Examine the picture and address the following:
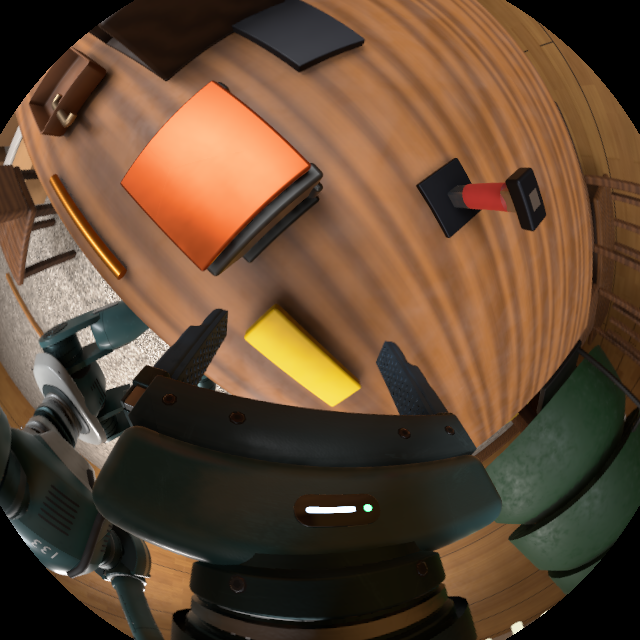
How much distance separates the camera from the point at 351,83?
0.131 meters

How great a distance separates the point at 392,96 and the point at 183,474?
30.3 cm

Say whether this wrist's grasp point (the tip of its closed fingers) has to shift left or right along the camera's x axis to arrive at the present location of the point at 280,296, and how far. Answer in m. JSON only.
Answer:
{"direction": "left", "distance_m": 0.031}

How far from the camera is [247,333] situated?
22.0 cm

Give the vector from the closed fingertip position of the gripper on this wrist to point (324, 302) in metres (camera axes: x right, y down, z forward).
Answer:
(0.014, -0.031, 0.080)

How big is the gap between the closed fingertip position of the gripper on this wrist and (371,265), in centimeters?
11.5

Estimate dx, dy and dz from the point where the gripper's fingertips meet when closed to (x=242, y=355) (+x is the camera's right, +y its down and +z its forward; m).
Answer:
(-0.082, 0.029, 0.097)

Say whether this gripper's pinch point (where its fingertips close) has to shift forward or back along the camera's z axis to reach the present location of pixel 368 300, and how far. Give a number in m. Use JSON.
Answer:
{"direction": "forward", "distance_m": 0.085}

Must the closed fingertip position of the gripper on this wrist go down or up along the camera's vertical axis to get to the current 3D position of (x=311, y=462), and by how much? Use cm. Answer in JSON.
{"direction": "down", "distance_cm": 2.2}

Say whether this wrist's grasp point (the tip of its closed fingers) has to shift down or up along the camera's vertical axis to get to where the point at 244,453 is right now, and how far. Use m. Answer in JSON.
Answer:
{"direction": "down", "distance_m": 0.019}

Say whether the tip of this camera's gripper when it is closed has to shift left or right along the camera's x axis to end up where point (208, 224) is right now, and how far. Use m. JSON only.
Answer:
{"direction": "left", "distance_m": 0.049}

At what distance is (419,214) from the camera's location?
20.0cm

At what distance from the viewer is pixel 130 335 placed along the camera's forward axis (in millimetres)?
413

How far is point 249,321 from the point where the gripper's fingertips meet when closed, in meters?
0.104

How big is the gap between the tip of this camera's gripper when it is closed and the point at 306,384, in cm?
12.1

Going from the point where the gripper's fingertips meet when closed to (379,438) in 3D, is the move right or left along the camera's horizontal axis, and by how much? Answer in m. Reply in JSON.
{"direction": "right", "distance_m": 0.027}

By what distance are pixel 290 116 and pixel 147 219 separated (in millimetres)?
176

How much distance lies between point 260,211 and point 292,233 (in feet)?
0.325

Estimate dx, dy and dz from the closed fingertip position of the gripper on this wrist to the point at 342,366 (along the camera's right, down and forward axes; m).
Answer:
(0.036, 0.042, 0.109)

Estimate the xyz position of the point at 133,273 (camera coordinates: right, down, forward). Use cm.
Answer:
(-21.3, -5.3, 18.8)
